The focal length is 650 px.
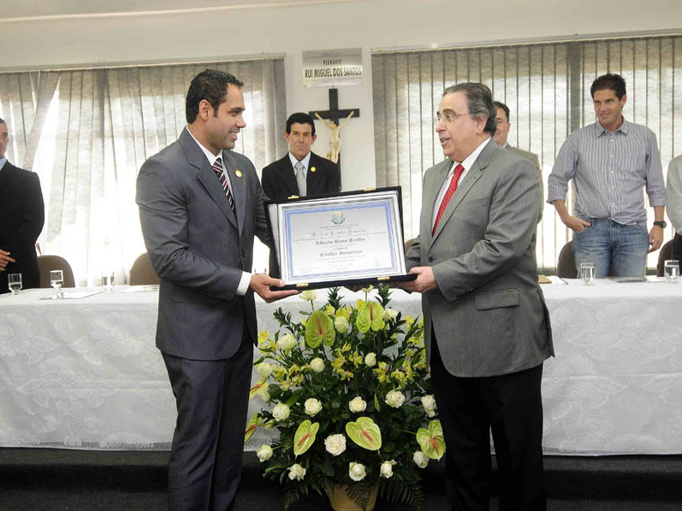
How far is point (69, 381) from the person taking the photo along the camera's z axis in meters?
2.91

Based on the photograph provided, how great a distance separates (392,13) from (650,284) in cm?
371

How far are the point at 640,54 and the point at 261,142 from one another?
130 inches

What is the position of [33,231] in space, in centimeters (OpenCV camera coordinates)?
(-190, -15, 401)

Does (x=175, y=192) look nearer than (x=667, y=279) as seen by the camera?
Yes

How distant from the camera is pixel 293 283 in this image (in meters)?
2.10

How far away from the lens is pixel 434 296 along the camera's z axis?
2087 mm

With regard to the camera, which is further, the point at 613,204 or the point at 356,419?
the point at 613,204

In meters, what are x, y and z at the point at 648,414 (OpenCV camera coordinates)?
(1.25, 0.64, 2.66)

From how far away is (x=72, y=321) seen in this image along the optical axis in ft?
9.53

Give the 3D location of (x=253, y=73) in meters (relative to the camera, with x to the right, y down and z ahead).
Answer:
(-0.78, -1.63, 5.81)

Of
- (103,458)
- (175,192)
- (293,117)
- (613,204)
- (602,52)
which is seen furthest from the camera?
(602,52)

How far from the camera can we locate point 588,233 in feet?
12.0

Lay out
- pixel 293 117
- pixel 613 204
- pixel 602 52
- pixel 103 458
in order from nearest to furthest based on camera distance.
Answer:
1. pixel 103 458
2. pixel 613 204
3. pixel 293 117
4. pixel 602 52

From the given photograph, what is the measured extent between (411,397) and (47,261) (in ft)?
9.75

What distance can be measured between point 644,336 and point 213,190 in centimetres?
182

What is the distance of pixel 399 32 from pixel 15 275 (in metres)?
3.84

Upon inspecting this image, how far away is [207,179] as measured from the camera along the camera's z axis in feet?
6.60

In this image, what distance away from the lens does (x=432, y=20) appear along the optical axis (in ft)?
18.5

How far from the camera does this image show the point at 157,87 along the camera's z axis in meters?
5.89

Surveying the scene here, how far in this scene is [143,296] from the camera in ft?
9.91

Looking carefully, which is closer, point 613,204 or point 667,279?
point 667,279

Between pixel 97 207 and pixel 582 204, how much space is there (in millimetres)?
4329
